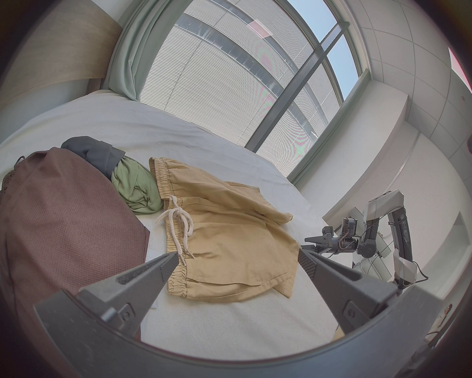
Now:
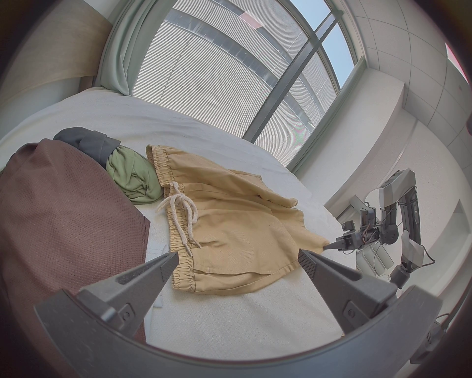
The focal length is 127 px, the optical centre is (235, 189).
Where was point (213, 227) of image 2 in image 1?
[207, 239]
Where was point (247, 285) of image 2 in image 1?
[235, 295]
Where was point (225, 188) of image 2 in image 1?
[221, 202]
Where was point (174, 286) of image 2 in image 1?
[168, 291]
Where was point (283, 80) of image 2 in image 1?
[288, 90]
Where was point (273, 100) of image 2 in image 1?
[278, 109]
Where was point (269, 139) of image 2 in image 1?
[272, 147]
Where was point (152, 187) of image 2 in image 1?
[153, 199]
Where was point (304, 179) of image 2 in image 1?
[304, 189]
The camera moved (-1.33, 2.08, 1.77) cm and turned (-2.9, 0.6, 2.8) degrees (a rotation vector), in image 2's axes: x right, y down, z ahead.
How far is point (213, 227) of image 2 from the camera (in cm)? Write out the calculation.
Match in image 1: (207, 239)
Lens distortion: small
Corrected for the turn = (207, 239) rotated by (2.9, -0.6, -2.8) degrees = (208, 233)
Shift in y = 233 − 227 = 6 px, too small to triangulate
Depth ≈ 23.6 cm
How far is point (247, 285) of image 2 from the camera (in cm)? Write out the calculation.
Match in image 1: (235, 295)
Lens distortion: too large to triangulate
Depth ≈ 17.1 cm
